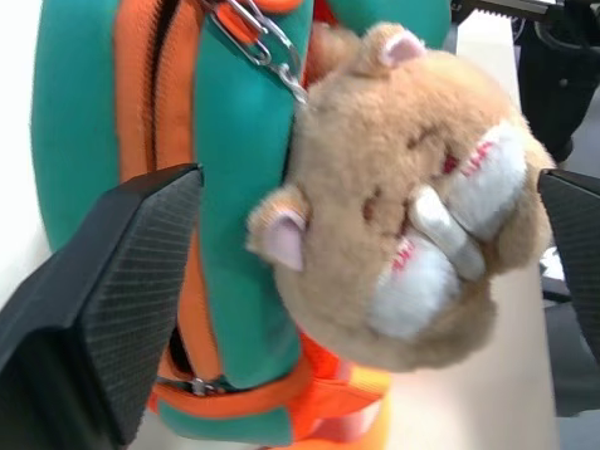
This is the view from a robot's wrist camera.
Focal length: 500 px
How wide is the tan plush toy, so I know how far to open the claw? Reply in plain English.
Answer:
63mm wide.
